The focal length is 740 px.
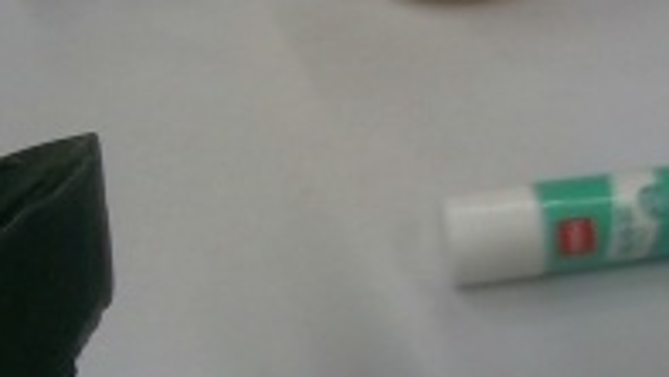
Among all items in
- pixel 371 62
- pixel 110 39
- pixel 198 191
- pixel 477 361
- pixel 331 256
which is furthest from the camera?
pixel 110 39

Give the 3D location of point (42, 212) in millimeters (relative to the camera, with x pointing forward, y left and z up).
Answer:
(73, 28, -2)

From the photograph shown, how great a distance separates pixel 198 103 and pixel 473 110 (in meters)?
0.098

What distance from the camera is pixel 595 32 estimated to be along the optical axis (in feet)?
0.873

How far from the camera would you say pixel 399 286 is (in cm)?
21.5

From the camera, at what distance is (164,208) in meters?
0.242

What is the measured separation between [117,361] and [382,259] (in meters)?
0.079

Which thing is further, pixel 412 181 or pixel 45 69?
pixel 45 69

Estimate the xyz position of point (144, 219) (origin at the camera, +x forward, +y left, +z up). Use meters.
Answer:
(0.241, 0.059, -0.009)

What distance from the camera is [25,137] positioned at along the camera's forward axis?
0.268 metres

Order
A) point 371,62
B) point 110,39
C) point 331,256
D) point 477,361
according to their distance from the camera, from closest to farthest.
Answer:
point 477,361 < point 331,256 < point 371,62 < point 110,39

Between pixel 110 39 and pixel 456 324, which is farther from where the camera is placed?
pixel 110 39

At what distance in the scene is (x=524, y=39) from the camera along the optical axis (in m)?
0.268

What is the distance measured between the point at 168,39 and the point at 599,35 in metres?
0.165

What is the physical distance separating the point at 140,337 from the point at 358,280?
0.206ft

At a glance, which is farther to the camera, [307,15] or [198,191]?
[307,15]

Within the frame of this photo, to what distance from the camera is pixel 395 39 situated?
0.905 feet

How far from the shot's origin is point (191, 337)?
0.214 meters

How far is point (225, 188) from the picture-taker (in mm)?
243

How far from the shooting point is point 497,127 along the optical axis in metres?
0.245

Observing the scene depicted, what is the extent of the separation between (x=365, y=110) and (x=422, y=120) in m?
0.021

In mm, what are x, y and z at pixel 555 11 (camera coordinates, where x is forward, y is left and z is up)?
(275, -86, 68)
